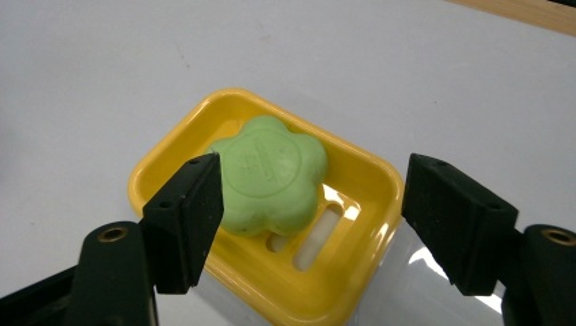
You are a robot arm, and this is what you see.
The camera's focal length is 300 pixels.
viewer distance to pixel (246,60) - 24.6 cm.
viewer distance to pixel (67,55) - 26.3 cm.
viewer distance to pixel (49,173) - 20.2 cm.
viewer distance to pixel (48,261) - 17.2 cm.
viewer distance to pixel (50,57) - 26.2 cm.
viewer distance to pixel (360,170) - 15.8 cm.
